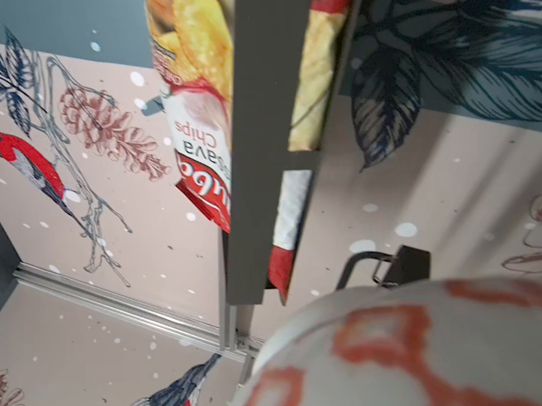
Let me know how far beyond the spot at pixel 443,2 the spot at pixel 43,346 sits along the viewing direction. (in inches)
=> 16.7 inches
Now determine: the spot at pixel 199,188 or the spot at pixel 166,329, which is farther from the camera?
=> The spot at pixel 166,329
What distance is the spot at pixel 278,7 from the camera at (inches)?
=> 8.0 inches
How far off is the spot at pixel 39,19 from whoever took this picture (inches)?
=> 17.5 inches
